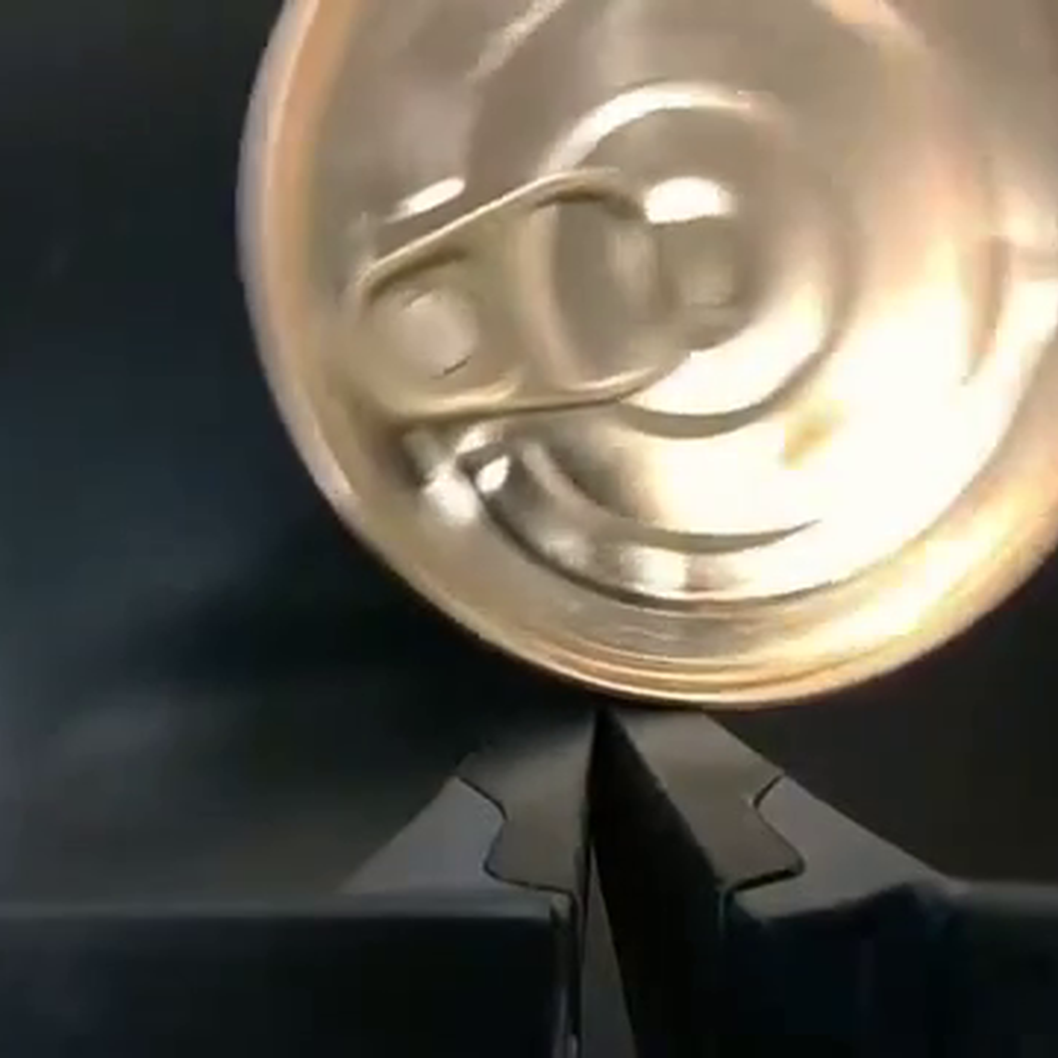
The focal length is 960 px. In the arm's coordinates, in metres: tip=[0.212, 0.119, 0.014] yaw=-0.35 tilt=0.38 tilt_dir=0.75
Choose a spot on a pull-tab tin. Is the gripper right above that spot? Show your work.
Pull-tab tin: pixel (709, 260)
Going straight down, the gripper lands at: (551, 672)
Error right in the image ≈ 0.013 m
Error up in the image ≈ 0.051 m
Image right, in the arm's axes = (cos(yaw), sin(yaw)) = (cos(-0.35), sin(-0.35)) = (0.939, -0.343)
Image up, in the arm's axes = (-sin(yaw), cos(yaw)) = (0.343, 0.939)
Move = error right × image right + error up × image up = 0.013 × (0.939, -0.343) + 0.051 × (0.343, 0.939) = (0.030, 0.043) m
New position = tip + move = (0.212, 0.119) + (0.030, 0.043) = (0.242, 0.162) m
Length of the move = √(0.030² + 0.043²) = 0.052 m
Lined up (within 0.02 m)? 0.052 ≥ 0.02, so no
